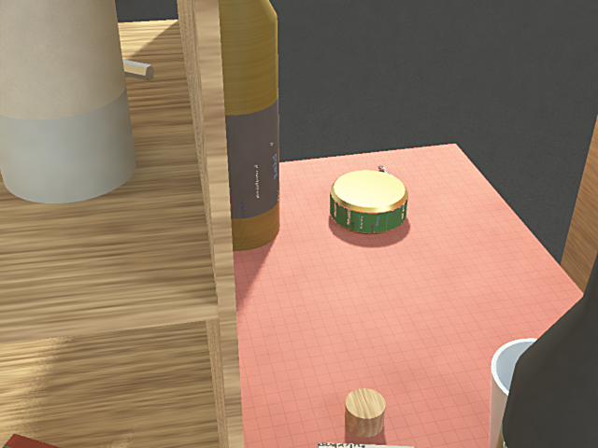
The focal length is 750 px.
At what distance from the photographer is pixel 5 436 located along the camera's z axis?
56.5cm

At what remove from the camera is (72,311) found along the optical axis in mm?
264

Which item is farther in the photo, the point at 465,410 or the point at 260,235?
the point at 260,235

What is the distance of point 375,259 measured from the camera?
0.762 metres

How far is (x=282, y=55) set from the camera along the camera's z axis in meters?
2.852

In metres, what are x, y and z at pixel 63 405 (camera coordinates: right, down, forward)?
(-0.187, 0.144, 0.591)

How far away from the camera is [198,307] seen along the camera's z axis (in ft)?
0.871

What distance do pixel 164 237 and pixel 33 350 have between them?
397 millimetres

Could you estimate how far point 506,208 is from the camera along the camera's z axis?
843mm

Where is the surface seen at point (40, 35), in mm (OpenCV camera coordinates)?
(-98, -71, 282)

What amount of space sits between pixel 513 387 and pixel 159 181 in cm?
19.9

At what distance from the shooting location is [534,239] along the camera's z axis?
0.793m

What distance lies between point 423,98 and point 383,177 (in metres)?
1.772

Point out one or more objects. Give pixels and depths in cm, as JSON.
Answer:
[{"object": "cylinder", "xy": [364, 413], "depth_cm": 56.6}, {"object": "can", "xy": [368, 202], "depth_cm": 78.8}]

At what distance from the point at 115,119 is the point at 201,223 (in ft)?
0.195

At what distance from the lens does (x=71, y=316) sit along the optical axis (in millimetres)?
261

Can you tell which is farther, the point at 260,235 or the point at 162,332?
the point at 260,235

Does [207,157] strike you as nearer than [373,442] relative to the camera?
Yes
